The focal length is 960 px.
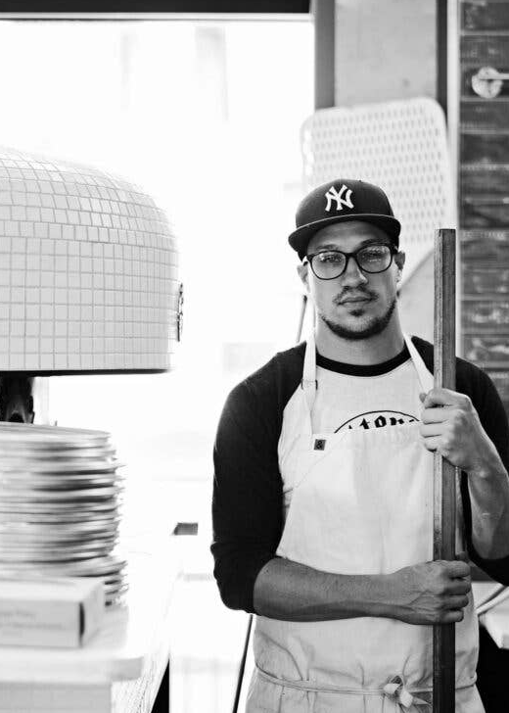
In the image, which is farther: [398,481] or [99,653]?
[398,481]

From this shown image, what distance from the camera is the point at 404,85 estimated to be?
3.14 m

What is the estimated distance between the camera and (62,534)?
1.17 meters

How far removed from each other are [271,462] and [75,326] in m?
0.57

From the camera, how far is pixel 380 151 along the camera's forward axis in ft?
10.0

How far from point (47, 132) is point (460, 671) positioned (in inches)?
94.5

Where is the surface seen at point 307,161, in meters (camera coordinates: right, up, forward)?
(0.17, 0.63, 3.13)

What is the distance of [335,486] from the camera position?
190 centimetres

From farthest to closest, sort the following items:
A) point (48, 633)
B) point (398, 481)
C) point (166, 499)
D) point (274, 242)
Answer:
1. point (274, 242)
2. point (166, 499)
3. point (398, 481)
4. point (48, 633)

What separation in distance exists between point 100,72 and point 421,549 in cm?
228

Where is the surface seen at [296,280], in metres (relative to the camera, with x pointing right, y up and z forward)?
(0.15, 0.27, 3.39)

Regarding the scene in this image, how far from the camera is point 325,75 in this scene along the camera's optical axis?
3148 mm

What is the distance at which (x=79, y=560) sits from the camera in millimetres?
1194

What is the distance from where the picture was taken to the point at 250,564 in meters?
1.87

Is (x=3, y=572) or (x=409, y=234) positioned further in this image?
(x=409, y=234)

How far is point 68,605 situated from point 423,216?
7.39ft

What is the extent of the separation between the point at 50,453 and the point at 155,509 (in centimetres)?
144

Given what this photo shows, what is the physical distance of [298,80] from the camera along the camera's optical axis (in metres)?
3.45

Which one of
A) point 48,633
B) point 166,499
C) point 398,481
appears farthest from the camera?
point 166,499

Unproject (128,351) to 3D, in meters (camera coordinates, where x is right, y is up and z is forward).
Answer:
(-0.21, 0.01, 1.64)

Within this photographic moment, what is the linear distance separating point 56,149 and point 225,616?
217 cm

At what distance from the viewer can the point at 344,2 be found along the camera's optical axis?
314 centimetres

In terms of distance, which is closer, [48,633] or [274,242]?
[48,633]
